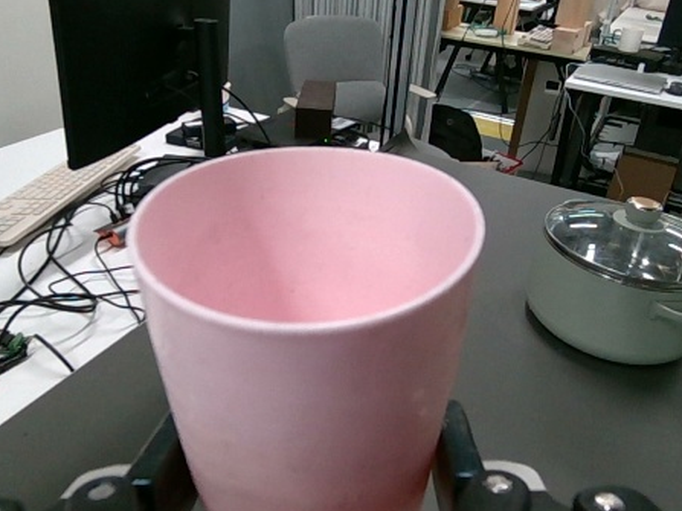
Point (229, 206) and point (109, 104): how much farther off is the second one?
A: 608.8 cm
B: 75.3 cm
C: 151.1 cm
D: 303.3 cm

B

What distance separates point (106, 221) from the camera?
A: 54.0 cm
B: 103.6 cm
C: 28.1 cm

B

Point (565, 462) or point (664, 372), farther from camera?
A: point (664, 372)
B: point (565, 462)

A

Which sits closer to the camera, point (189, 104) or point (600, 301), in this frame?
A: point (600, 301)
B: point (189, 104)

A

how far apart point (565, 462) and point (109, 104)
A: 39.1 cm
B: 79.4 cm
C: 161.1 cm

B

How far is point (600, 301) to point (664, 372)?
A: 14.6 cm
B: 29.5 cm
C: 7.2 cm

A

